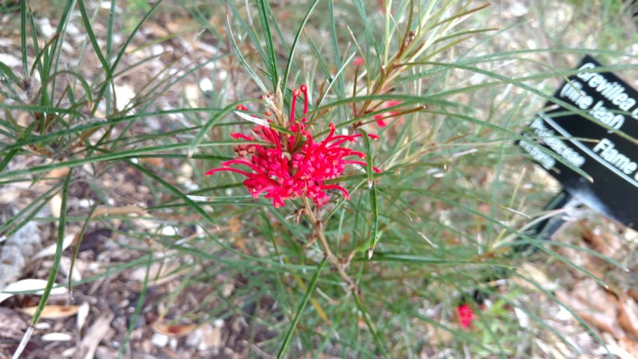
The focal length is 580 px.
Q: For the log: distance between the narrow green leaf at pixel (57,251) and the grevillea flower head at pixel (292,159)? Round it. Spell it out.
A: nine centimetres
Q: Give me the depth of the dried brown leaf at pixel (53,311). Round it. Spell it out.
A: thirty-six centimetres
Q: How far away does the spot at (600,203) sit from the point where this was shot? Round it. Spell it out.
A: thirty-seven centimetres
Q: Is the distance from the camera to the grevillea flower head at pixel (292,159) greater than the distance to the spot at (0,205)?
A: no
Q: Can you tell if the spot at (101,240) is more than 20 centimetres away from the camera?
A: yes
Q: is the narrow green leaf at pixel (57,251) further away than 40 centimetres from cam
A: no
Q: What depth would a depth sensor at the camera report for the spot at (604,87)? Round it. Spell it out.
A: thirty-four centimetres
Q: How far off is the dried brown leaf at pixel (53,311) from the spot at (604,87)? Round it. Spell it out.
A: thirty-six centimetres
